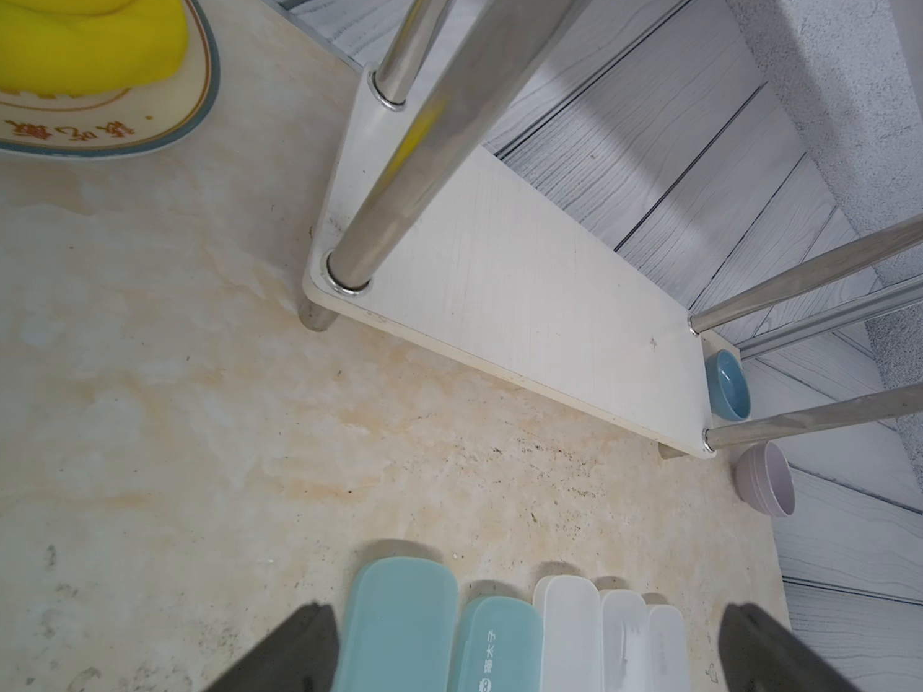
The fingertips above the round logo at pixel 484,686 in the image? yes
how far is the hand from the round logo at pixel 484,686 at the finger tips 25.2 cm
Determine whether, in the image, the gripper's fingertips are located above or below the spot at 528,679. above
